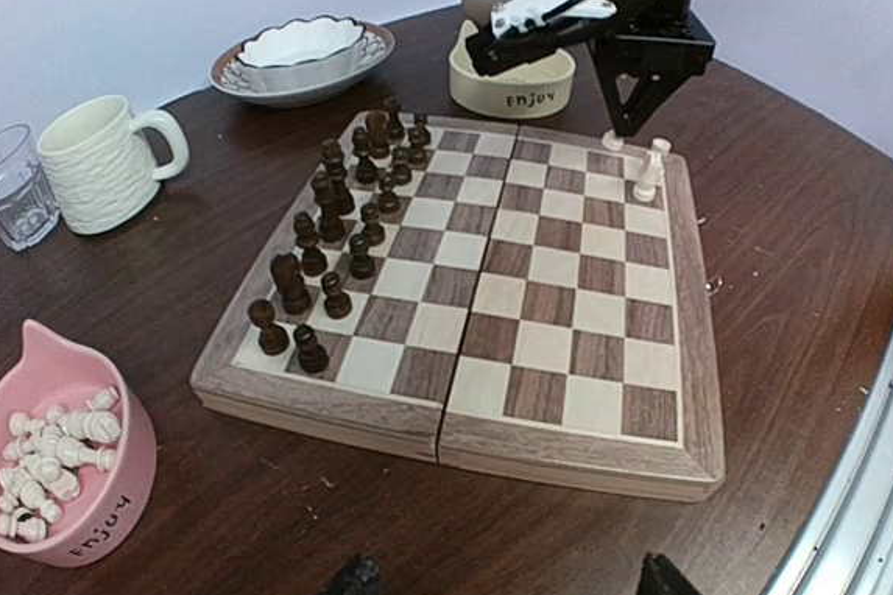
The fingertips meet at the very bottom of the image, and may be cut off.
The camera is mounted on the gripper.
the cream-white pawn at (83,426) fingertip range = 260 mm
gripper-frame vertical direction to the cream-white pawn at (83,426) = down
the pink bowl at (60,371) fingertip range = 308 mm
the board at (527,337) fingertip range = 196 mm
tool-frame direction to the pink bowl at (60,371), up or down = down
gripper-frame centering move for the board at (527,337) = right by 9 mm and down by 44 mm
